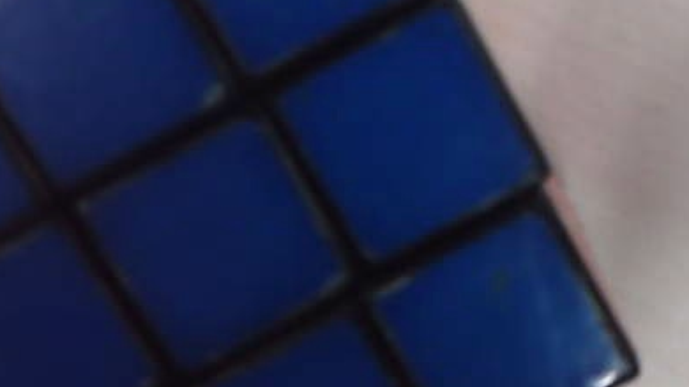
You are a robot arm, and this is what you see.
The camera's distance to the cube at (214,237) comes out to 6.8 cm.
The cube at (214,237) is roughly 1.7 cm across.
